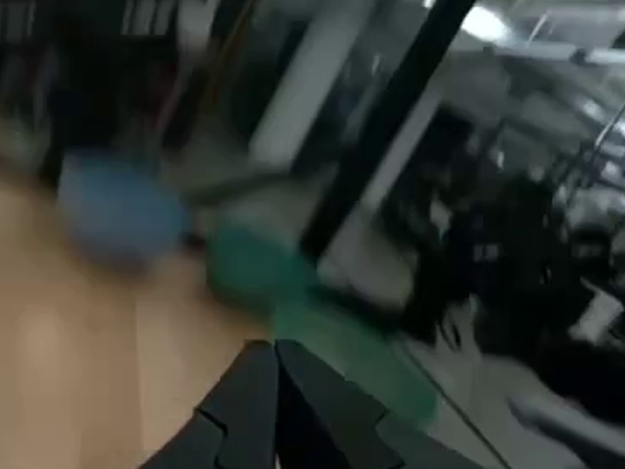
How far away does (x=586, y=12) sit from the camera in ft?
11.648

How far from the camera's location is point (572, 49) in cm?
357.2

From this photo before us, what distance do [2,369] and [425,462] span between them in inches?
14.09

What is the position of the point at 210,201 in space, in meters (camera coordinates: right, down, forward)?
(-0.145, -0.046, 0.783)

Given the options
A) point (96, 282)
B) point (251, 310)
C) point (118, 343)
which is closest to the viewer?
point (118, 343)

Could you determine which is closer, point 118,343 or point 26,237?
point 118,343

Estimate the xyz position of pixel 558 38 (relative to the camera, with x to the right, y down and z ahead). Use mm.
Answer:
(1415, -1138, 3606)

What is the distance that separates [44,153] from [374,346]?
0.485 metres

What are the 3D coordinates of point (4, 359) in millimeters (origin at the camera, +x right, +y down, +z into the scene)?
(-209, 84, 350)

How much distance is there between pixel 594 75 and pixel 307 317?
3.433 m

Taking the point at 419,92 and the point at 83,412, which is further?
the point at 419,92

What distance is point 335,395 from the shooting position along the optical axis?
80mm

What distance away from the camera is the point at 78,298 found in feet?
1.560

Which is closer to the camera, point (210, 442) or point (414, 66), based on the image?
point (210, 442)

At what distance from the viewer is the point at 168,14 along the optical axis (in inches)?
21.90

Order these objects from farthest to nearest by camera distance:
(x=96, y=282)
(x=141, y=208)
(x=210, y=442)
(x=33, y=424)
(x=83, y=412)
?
(x=141, y=208) → (x=96, y=282) → (x=83, y=412) → (x=33, y=424) → (x=210, y=442)

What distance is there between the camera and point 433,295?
38.95 inches

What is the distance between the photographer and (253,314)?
26.13 inches

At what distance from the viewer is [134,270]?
1.955ft

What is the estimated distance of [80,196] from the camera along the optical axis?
534 millimetres

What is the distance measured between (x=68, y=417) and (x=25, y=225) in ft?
0.945

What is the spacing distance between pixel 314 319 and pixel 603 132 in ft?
10.940

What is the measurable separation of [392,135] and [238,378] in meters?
0.731
